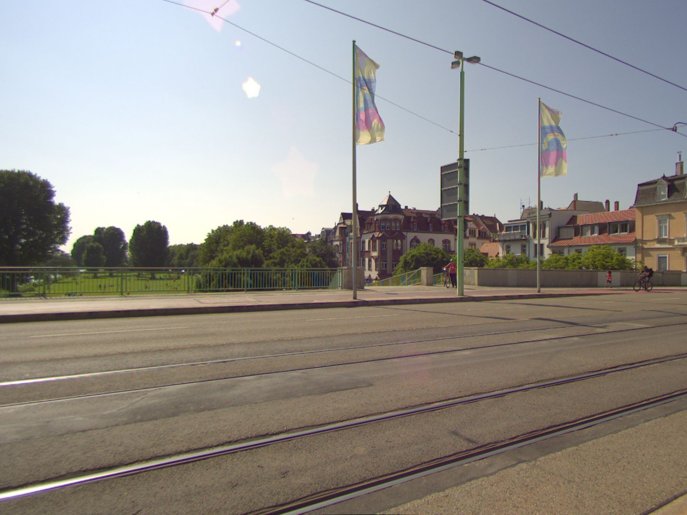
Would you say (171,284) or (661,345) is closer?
(661,345)

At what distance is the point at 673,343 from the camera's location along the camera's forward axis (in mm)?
7197

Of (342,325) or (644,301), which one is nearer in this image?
(342,325)

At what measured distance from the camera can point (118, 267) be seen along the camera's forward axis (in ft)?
56.7

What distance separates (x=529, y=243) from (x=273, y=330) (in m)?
59.1

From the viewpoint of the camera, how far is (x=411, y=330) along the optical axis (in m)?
8.39

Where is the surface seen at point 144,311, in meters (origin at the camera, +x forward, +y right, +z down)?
(12.88, -5.85, 1.53)

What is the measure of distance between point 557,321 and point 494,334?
2.91 m

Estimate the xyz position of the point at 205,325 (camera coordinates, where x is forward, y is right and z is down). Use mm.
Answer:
(9814, -3106, 1500)

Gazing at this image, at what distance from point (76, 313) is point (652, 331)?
1431cm

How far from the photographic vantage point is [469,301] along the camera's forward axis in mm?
16403

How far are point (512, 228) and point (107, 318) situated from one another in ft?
197

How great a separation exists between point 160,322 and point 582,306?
13.1 meters

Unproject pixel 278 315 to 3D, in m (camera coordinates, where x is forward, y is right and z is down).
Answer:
(12.04, -1.83, 1.58)

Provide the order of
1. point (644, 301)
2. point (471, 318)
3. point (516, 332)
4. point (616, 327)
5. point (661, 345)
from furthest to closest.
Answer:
1. point (644, 301)
2. point (471, 318)
3. point (616, 327)
4. point (516, 332)
5. point (661, 345)

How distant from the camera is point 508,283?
26.3m

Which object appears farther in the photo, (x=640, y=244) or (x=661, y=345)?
(x=640, y=244)

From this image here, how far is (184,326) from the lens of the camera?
9.80 metres

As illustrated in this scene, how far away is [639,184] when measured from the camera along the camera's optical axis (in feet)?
150

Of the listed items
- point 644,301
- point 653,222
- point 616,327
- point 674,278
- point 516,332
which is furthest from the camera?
point 653,222

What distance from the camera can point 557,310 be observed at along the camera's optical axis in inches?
512

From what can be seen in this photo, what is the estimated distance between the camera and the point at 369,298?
16.5m

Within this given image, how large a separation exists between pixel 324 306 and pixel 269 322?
4.33m
